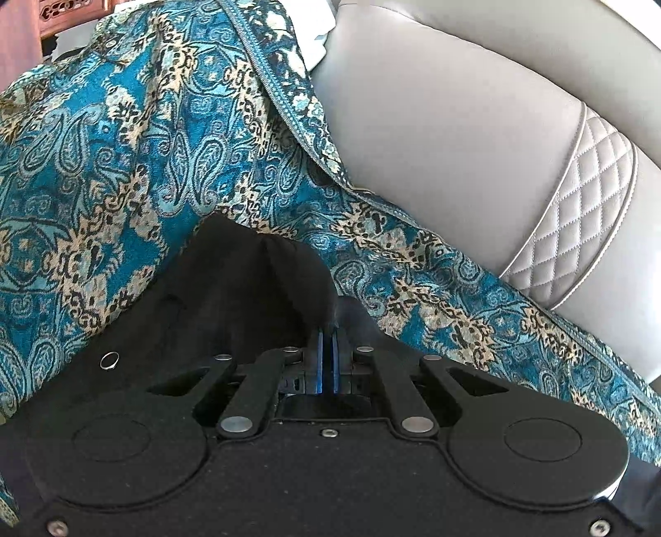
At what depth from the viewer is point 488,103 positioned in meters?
0.258

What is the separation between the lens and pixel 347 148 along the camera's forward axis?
1.140ft

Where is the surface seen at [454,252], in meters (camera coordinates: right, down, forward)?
(0.136, -0.011, 0.321)

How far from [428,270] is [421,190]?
0.288 feet

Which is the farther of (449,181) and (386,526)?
(449,181)

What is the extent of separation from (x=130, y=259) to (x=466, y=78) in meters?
0.366

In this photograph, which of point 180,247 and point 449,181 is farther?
point 449,181

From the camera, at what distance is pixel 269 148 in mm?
320

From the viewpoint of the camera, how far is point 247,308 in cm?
21.3

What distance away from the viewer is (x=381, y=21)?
0.292m

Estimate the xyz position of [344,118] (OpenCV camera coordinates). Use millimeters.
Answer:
(17, -171, 337)

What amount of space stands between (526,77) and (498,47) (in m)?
0.052

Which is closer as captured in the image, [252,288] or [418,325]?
[252,288]

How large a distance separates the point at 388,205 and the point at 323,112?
12.9 centimetres

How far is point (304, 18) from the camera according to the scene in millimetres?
283

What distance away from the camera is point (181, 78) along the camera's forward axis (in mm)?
215

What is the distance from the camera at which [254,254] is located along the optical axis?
24.1cm

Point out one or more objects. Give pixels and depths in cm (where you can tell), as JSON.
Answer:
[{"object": "black pants", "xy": [256, 281], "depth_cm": 22.6}, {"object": "small metal ring", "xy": [110, 359]}]
